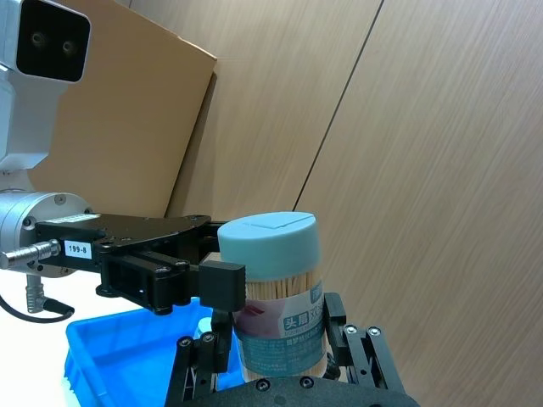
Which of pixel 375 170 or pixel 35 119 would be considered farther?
pixel 375 170

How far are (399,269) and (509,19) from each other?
1.333ft

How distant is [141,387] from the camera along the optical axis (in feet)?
1.52

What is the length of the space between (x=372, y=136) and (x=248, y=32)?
1.340ft

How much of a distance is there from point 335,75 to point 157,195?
1.817 feet

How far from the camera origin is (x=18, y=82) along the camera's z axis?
0.19 m

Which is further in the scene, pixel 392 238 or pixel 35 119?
pixel 392 238

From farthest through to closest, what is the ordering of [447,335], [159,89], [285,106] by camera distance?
[159,89]
[285,106]
[447,335]

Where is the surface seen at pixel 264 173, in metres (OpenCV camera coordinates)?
(-0.012, -0.069, 0.747)

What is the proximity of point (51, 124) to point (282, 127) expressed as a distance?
543 mm

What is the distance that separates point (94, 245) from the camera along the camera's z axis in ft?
0.48

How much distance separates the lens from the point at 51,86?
201 mm

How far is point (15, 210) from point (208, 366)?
157 millimetres

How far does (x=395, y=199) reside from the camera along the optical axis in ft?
1.87

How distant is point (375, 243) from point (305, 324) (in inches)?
18.96

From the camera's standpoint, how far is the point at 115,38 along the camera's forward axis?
64.9 centimetres

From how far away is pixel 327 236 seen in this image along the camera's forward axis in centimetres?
64.6

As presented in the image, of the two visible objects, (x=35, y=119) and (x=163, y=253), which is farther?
(x=35, y=119)

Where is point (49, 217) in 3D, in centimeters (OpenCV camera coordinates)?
(-13.6, 0.8, 20.5)

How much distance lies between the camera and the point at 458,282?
506 mm

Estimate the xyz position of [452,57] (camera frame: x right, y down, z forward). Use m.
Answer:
(0.289, -0.232, 0.523)

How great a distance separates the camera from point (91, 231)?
6.94 inches

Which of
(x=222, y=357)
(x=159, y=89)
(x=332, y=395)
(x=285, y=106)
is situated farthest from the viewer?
(x=159, y=89)
